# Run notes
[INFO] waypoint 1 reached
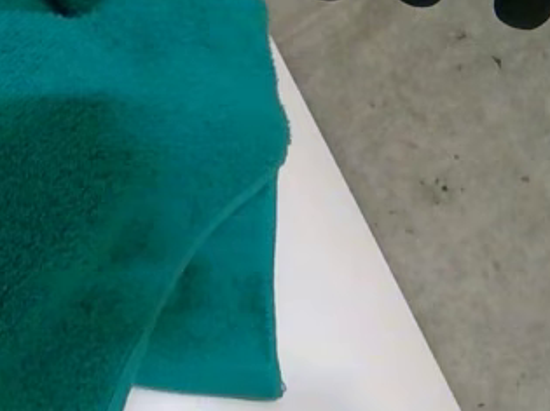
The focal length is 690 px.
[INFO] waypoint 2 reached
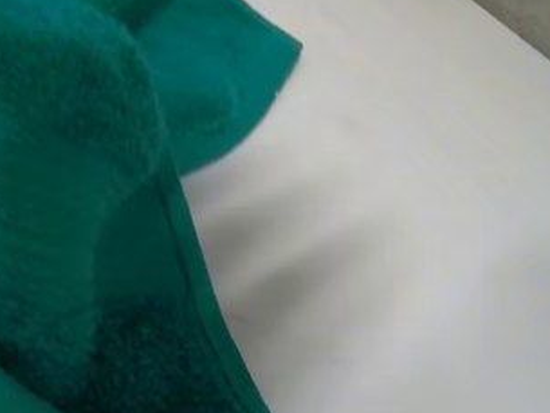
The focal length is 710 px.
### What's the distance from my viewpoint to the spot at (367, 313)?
0.280 m

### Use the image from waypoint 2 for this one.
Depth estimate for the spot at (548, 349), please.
0.314 m

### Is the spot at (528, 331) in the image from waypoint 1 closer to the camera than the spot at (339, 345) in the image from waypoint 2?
no

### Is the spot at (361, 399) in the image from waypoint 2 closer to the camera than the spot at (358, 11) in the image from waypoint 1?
yes

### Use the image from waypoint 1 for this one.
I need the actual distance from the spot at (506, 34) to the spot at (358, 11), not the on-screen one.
0.134 m

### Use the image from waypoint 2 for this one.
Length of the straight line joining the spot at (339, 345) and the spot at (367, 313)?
0.021 m

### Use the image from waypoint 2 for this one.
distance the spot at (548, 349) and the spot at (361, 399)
0.100 m

